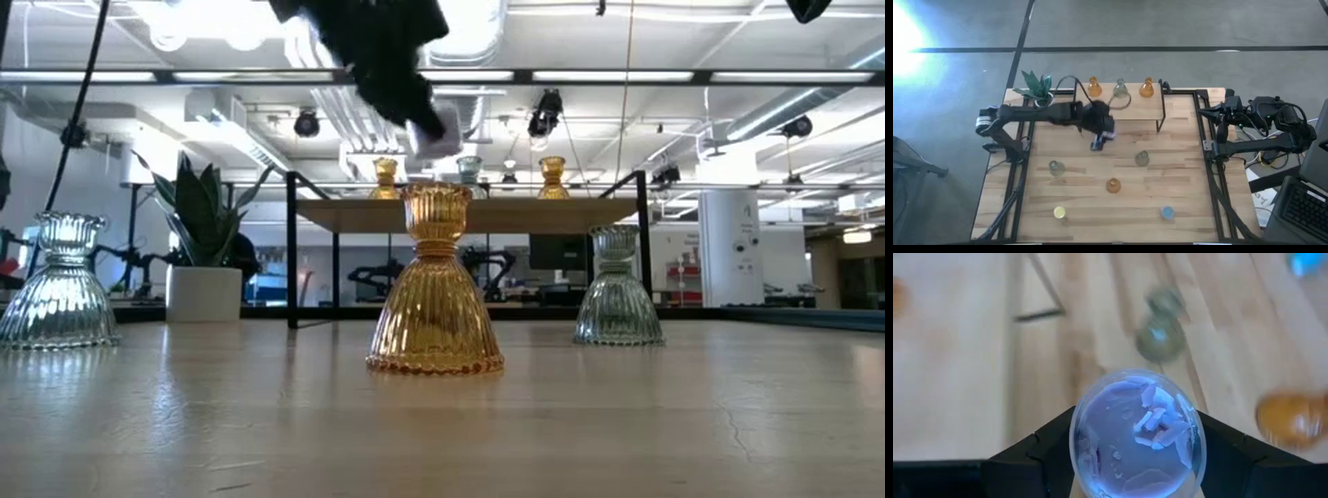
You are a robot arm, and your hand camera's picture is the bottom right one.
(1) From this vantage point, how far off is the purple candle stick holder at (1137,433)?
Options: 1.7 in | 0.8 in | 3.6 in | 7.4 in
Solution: 3.6 in
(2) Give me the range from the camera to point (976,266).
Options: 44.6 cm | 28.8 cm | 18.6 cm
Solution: 44.6 cm
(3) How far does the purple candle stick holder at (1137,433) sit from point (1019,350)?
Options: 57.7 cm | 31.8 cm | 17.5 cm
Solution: 31.8 cm
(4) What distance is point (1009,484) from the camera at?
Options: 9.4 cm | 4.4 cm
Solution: 4.4 cm
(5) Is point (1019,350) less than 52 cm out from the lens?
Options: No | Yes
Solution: Yes
